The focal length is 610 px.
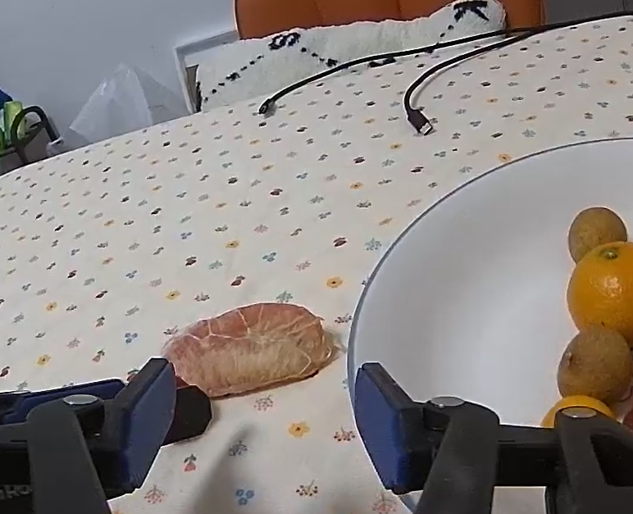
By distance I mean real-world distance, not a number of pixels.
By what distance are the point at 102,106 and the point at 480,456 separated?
5.517 feet

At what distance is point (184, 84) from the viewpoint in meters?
1.74

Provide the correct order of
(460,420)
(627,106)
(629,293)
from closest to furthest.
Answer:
(460,420), (629,293), (627,106)

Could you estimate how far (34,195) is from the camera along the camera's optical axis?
509mm

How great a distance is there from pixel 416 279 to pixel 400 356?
3.7cm

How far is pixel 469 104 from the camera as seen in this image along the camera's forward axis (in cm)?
41.1

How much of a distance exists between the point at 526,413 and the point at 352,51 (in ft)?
2.30

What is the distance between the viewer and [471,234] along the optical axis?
25.1 cm

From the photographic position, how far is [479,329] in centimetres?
23.5

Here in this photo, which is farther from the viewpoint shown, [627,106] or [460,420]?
[627,106]

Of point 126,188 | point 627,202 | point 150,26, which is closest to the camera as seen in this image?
point 627,202

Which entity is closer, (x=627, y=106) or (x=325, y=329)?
(x=325, y=329)

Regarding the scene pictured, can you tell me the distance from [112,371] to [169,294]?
0.06m

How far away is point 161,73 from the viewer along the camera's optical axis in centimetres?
177.0

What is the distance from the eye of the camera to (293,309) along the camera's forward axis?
0.26 m

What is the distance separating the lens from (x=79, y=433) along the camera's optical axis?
82 mm

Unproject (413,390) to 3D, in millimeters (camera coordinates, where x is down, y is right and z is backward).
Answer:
(45, 33, -204)

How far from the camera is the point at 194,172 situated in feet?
1.46

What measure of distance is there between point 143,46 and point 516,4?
1319 millimetres

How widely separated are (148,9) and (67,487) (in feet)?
5.97

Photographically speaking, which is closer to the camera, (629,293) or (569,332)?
(629,293)

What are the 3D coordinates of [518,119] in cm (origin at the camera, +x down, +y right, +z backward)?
(-8.6, 13.1, -37.1)

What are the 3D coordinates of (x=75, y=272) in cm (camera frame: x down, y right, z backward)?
(1.1, -15.4, -37.4)
